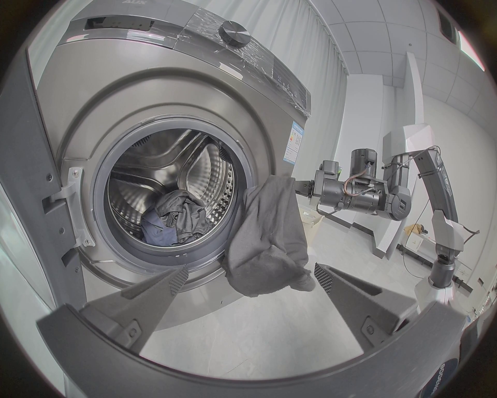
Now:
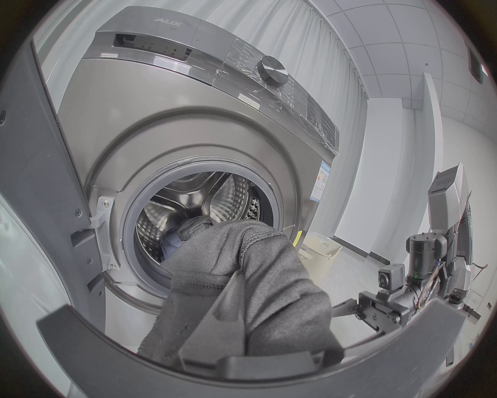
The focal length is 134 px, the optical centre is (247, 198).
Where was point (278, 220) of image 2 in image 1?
[251, 181]
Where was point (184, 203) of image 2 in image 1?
[160, 180]
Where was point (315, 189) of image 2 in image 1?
[289, 150]
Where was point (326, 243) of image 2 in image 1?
[309, 214]
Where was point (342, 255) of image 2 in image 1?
[326, 226]
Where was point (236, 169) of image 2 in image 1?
[201, 126]
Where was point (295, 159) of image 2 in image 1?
[263, 117]
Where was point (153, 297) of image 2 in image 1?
[135, 275]
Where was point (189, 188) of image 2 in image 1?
[164, 163]
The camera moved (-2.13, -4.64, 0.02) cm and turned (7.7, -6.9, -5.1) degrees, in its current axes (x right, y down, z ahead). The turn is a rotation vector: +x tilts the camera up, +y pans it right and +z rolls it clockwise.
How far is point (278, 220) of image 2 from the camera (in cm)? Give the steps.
In image 1: (251, 181)
Lens distortion: small
With the camera's turn undone = (251, 181) rotated by (-7.7, 6.9, 5.1) degrees = (268, 200)
Disparity in y = 200 - 220 = -20 px
Pixels from centre = 200 - 198 = 2 px
Depth = (focal length * move down - pixels from centre * move ahead) / disparity = (134 * (-4.64) - 2 * 0.02) / (-20) = (-621.76 - 0.04) / (-20) = -621.8 / (-20) = 31.1 cm
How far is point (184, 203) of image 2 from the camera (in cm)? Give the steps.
In image 1: (160, 180)
Lens distortion: too large to triangulate
Estimated depth: about 44.7 cm
